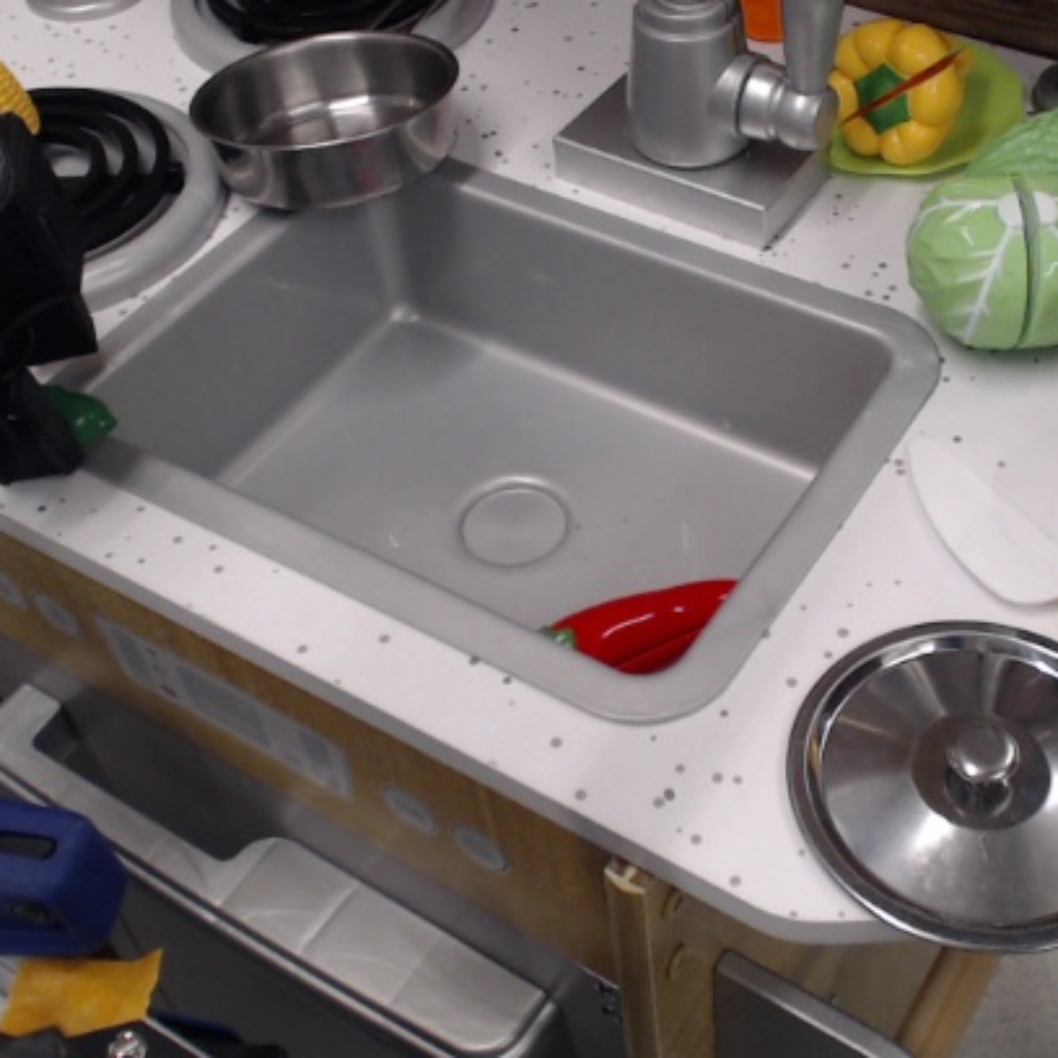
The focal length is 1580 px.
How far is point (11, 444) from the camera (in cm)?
47.1
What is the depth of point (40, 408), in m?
0.457
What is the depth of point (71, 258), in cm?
44.8
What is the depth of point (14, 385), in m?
0.446
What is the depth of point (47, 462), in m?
0.480
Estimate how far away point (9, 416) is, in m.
0.449
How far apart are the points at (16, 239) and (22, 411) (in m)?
0.050
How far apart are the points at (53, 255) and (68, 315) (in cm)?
7.4
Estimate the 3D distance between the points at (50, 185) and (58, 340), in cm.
8.6
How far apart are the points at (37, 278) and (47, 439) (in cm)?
4.9
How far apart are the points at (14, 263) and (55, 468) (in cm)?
7.4
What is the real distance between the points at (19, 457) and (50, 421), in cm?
2.3
